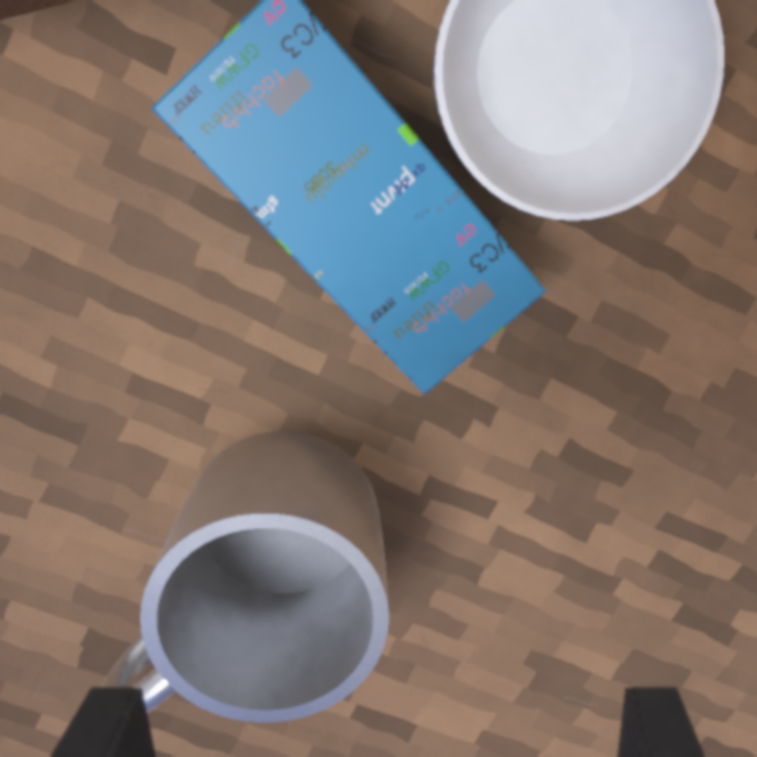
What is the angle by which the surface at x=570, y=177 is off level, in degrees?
54
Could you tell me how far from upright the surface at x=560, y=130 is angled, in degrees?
90
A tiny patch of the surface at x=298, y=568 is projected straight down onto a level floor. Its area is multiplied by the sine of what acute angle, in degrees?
90
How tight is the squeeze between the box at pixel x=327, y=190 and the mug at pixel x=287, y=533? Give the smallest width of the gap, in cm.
4.4
